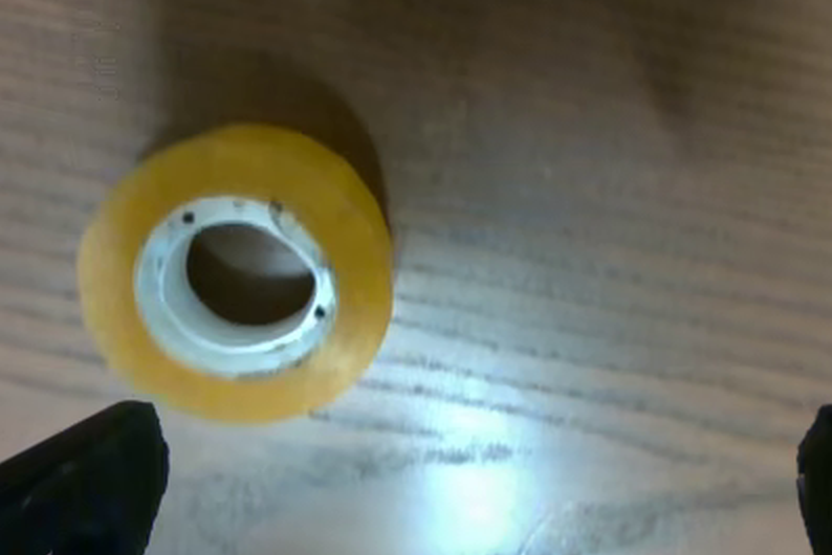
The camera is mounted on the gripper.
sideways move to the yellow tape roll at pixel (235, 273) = 4.8 centimetres to the left
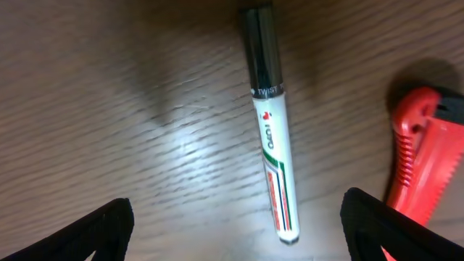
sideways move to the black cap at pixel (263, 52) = 1.5 centimetres to the right
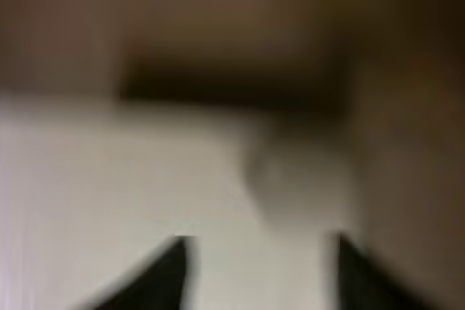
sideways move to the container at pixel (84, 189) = 16.0 centimetres to the left
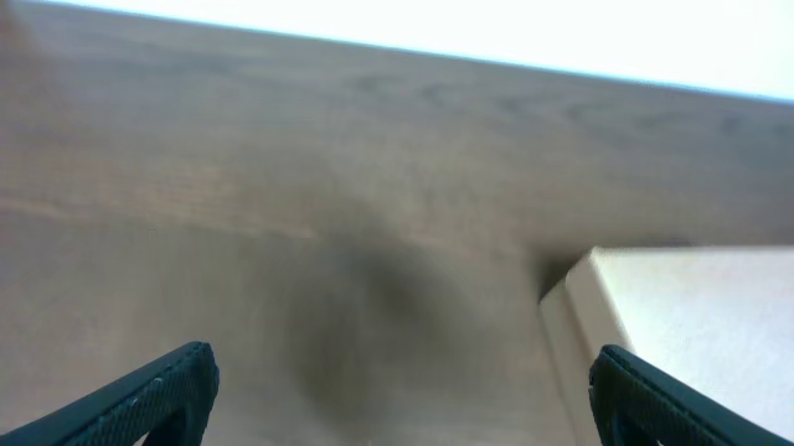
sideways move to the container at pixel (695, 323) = 19.8 centimetres to the right
